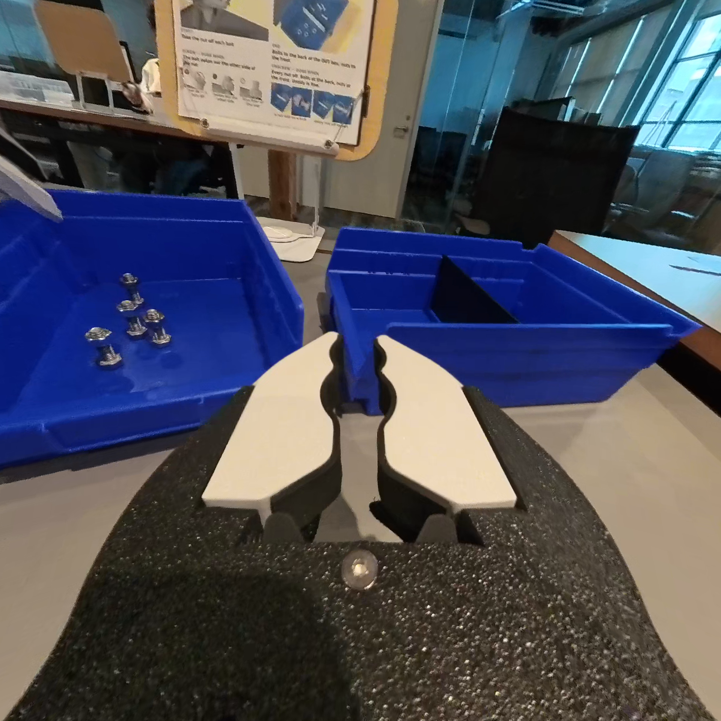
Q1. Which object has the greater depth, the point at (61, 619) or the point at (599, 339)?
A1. the point at (599, 339)

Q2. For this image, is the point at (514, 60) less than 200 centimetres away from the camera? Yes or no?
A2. no

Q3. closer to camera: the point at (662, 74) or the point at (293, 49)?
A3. the point at (293, 49)

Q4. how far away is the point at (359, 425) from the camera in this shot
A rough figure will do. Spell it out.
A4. twenty-six centimetres

